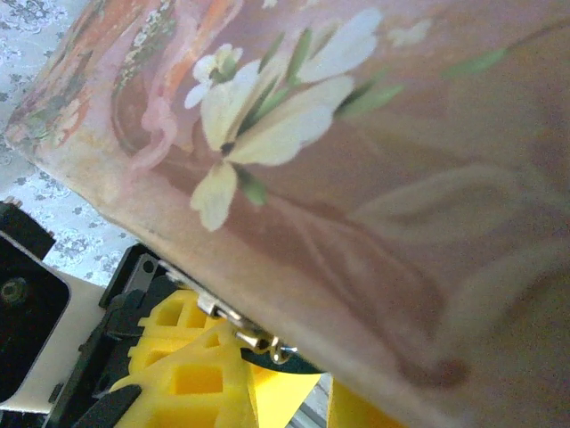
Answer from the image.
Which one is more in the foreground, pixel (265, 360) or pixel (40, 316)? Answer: Pixel (265, 360).
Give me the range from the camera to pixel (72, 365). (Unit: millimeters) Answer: 141 mm.
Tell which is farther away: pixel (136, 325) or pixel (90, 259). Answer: Pixel (90, 259).
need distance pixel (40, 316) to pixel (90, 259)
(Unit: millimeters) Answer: 533 mm.
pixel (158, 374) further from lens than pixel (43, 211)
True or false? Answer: False.
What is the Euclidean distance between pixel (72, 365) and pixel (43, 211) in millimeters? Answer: 489 mm.
